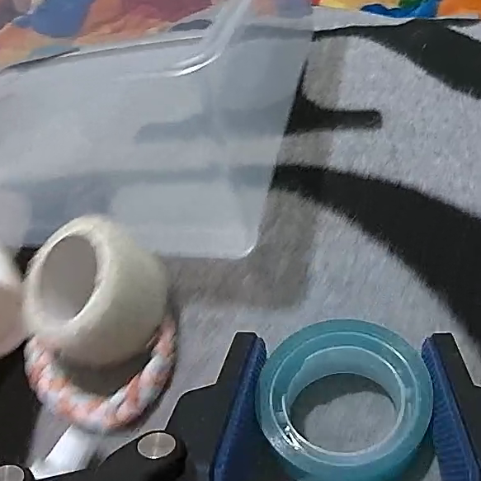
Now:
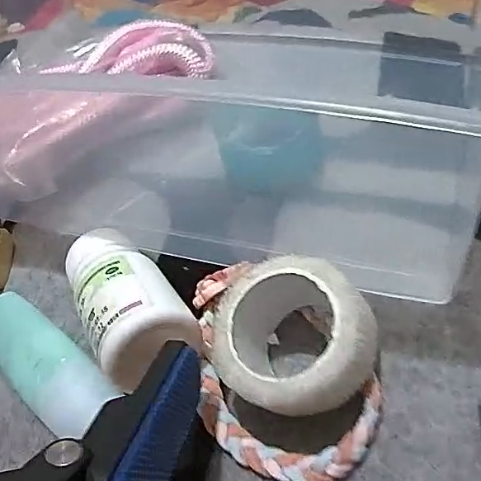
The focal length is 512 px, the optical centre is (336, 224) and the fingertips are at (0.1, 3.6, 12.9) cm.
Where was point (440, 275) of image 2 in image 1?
[238, 229]
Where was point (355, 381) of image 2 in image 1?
[134, 325]
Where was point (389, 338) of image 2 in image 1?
[193, 293]
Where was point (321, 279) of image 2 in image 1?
[97, 233]
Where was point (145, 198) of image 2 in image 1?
[10, 199]
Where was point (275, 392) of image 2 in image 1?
[57, 338]
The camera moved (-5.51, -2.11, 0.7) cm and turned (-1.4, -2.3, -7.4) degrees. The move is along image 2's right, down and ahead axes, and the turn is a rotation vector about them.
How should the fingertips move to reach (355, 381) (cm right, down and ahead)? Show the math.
Match in image 1: (134, 325)
Lens distortion: too large to triangulate
Depth ≈ 11.4 cm
Right of the camera = (x − centre x) × depth ÷ focal length = (355 − 336) × 11.4 ÷ 512 = 0.4 cm
Down from the camera = (y − centre y) × depth ÷ focal length = (381 − 224) × 11.4 ÷ 512 = 3.5 cm
Offset = (right, down, depth) − fingertips = (0.4, 3.5, 11.4) − (0.1, 3.6, 12.9) = (0.3, -0.1, -1.5) cm
Between the fingers? yes
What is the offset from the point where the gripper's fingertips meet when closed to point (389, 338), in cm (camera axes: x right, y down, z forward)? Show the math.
Match in image 1: (193, 293)
Lens distortion: small
With the camera's turn undone = (193, 293) rotated by (1.4, 2.3, 7.4) degrees = (208, 262)
Shift in x = 208 − 389 = -181 px
Pixels from centre = 208 − 336 = -128 px
Depth = (focal length × move right − pixels from centre × move ahead) ÷ shift = (512 × (-5.51) − (-128) × 0.7) ÷ (-181) = (-2821.12 − (-89.6)) ÷ (-181) = -2731.52 ÷ (-181) = 15.1 cm
Right of the camera = (x − centre x) × depth ÷ focal length = (389 − 336) × 15.1 ÷ 512 = 1.6 cm
Down from the camera = (y − centre y) × depth ÷ focal length = (338 − 224) × 15.1 ÷ 512 = 3.4 cm
Offset = (right, down, depth) − fingertips = (1.6, 3.4, 15.1) − (0.1, 3.6, 12.9) = (1.5, -0.2, 2.2) cm
Between the fingers? no
